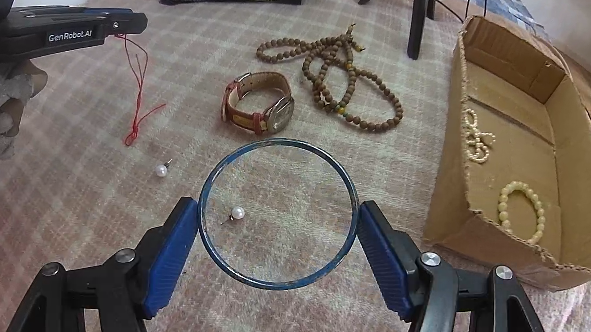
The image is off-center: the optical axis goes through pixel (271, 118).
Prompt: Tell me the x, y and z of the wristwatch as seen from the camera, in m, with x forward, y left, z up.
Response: [0.212, 0.001, 0.007]

